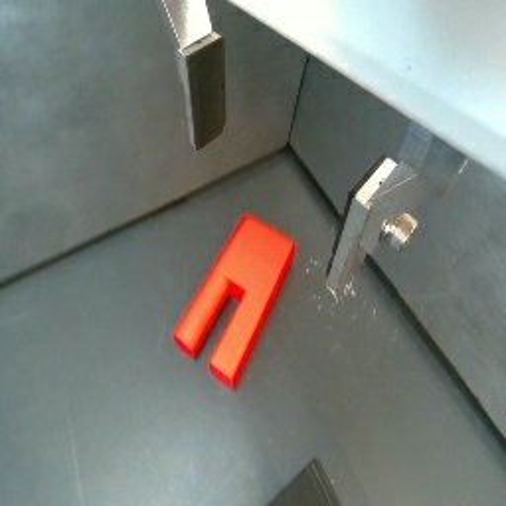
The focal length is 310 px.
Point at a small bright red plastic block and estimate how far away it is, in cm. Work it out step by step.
Location: (253, 263)
Edge pixels: (203, 283), (267, 315)
Size in the image = sqrt((267 - 203)^2 + (315 - 283)^2) = 72 px
Actual size ≈ 5.2 cm
Distance = focal length * actual size / size in the image = 310 * 5.2 / 72 = 22.4 cm
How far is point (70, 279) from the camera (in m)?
0.26
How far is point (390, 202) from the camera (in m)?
0.10
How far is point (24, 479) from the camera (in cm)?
19.5
